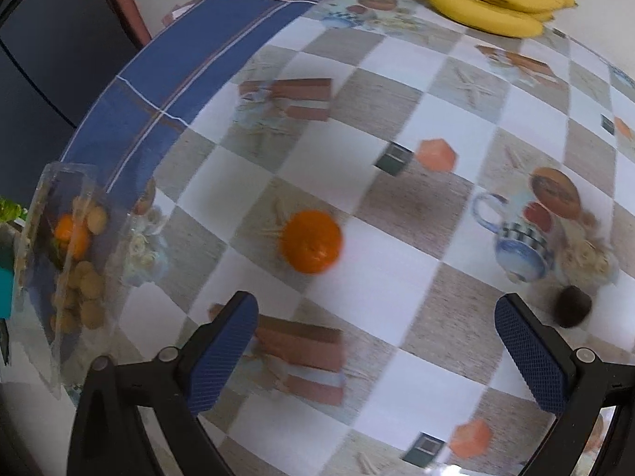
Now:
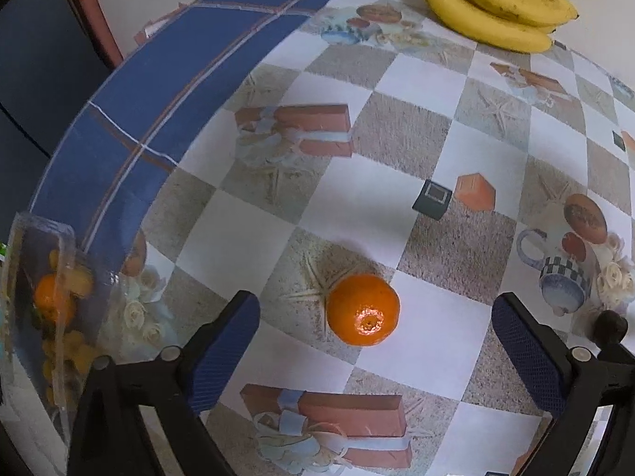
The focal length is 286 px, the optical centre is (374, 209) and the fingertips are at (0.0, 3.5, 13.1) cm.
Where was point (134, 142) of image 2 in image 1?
[154, 108]
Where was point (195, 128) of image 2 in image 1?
[205, 97]
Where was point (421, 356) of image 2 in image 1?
[364, 296]
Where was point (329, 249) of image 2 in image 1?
[297, 194]
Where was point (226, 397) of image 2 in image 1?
[196, 313]
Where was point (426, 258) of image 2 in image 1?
[379, 207]
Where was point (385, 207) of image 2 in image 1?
[349, 162]
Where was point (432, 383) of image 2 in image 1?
[372, 324]
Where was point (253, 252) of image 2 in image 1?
[237, 194]
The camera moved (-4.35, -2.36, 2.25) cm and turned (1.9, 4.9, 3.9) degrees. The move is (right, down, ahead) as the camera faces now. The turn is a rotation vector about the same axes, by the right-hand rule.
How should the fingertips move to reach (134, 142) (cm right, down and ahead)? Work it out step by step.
Same point in image 1: (154, 108)
Lens distortion: too large to triangulate
Depth by eye: about 19.2 cm
Right of the camera: about -22.5 cm
Down from the camera: about -6.3 cm
From the fingertips = (right, down, depth) - fingertips = (-22.5, -6.3, 19.2) - (0.0, 3.5, 13.1) = (-22.5, -9.8, 6.1) cm
Between the fingers? no
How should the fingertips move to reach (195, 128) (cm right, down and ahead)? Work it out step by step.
Same point in image 1: (205, 97)
Lens distortion: too large to triangulate
Depth by eye: about 19.8 cm
Right of the camera: about -15.0 cm
Down from the camera: about -6.8 cm
From the fingertips = (right, down, depth) - fingertips = (-15.0, -6.8, 19.8) - (0.0, 3.5, 13.1) = (-15.0, -10.3, 6.7) cm
Between the fingers? no
